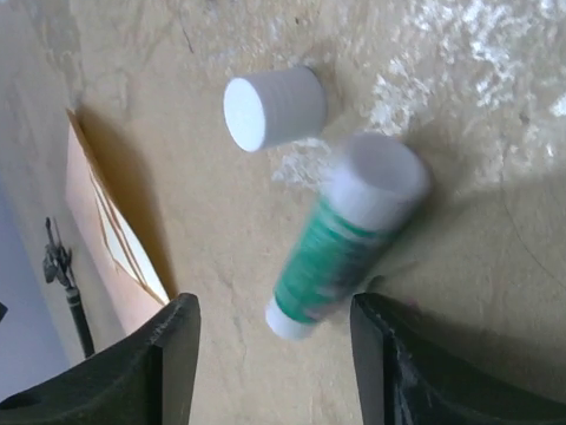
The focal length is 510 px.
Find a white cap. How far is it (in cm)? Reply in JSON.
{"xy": [274, 100], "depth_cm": 12.9}
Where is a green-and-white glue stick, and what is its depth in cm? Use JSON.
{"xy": [377, 185], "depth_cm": 11.1}
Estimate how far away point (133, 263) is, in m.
0.326
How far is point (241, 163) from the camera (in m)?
0.184
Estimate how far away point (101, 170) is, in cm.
32.2
